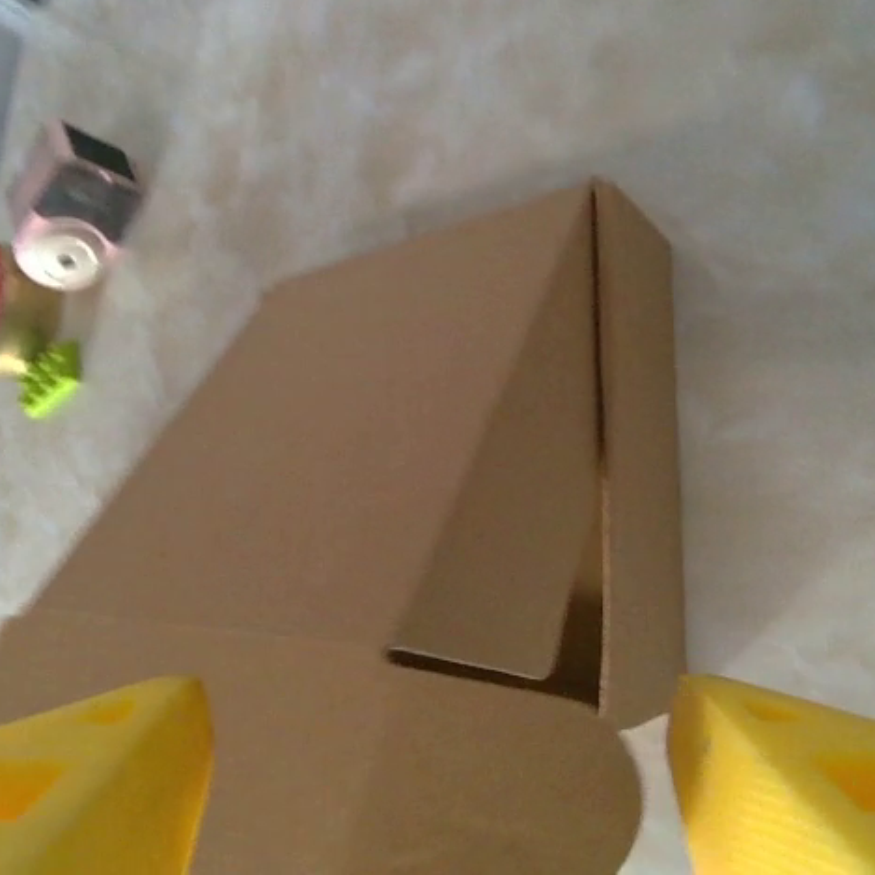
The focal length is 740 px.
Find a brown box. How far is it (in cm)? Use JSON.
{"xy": [400, 530], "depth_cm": 14.9}
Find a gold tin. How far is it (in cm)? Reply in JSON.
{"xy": [6, 316], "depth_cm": 50.0}
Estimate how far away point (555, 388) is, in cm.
18.1
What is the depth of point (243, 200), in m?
0.41
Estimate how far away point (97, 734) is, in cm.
7.4
